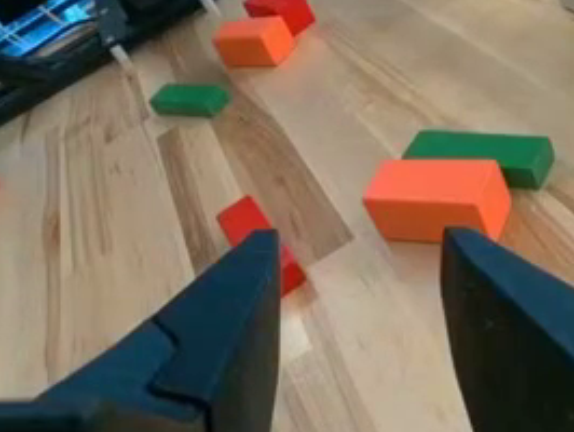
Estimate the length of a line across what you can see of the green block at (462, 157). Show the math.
Actual span ≈ 7.7 cm
Edge pixels: (404, 154), (551, 163)
Span in the image = sqrt((551 - 404)^2 + (163 - 154)^2) = 147 px
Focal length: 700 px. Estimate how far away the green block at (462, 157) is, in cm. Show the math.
Distance = focal length * actual span / span in the image = 700 * 7.7 / 147 = 36.7 cm
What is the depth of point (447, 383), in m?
0.278
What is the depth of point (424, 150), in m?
0.375
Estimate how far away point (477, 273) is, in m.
0.088
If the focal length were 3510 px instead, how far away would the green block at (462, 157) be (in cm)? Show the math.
Distance = focal length * actual span / span in the image = 3510 * 7.7 / 147 = 183.9 cm
